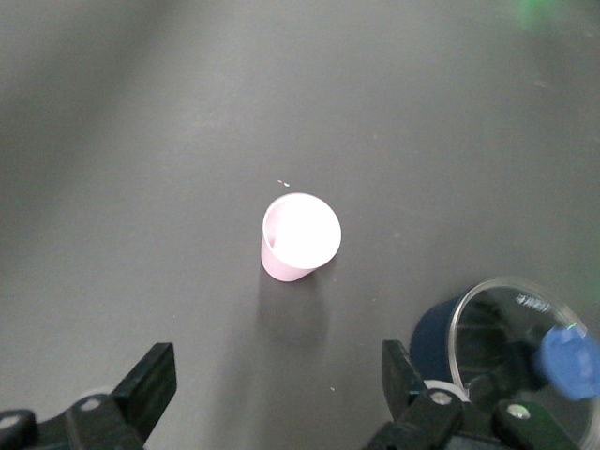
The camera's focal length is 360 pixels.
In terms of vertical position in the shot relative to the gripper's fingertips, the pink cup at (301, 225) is further up.
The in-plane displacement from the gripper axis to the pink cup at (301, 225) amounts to 0.008 m right and 0.046 m up.
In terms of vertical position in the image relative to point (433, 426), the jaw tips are further up.
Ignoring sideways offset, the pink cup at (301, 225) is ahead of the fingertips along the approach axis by 0.223 m.
